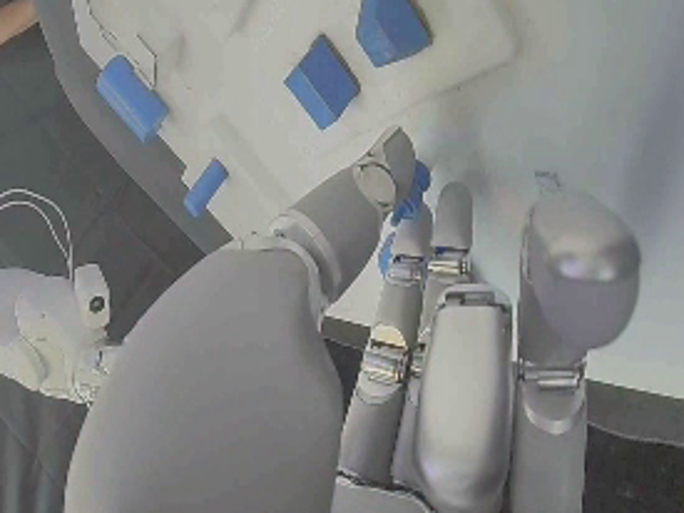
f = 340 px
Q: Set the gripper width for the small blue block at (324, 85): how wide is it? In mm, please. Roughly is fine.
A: 19
